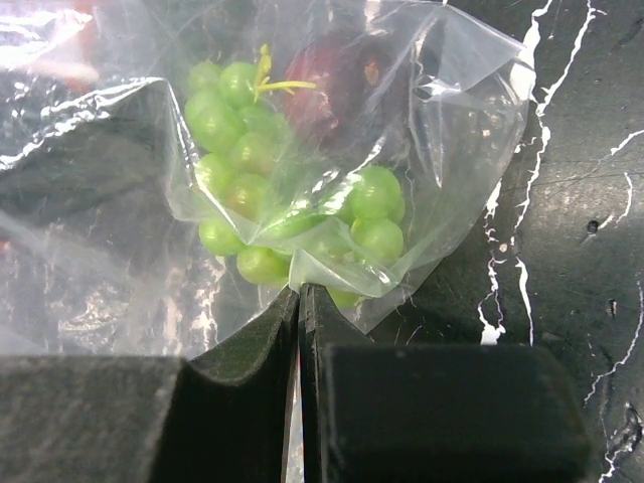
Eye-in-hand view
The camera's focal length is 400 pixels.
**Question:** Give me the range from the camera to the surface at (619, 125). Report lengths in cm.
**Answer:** Maybe 12.3 centimetres.

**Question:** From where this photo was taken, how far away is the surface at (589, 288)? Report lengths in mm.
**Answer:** That's 127 millimetres.

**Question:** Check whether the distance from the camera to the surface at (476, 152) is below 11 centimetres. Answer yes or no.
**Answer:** no

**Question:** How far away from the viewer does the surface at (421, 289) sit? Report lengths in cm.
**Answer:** I'd estimate 16.1 centimetres.

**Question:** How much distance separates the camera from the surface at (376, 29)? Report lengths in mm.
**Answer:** 181 millimetres or so.

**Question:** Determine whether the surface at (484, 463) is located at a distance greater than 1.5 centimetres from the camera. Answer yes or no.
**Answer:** yes

